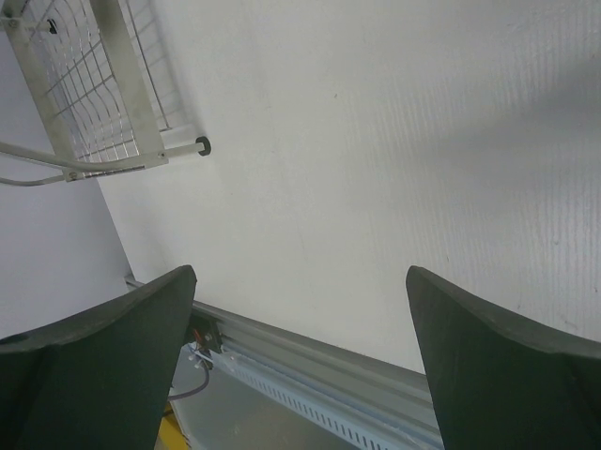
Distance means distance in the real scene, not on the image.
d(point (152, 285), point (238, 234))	36 centimetres.
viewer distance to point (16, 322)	75 centimetres.
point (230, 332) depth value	59 centimetres.
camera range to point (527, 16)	20 centimetres.
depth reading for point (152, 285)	12 centimetres.
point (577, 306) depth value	23 centimetres.
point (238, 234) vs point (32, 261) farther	Point (32, 261).
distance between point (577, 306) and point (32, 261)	92 centimetres.
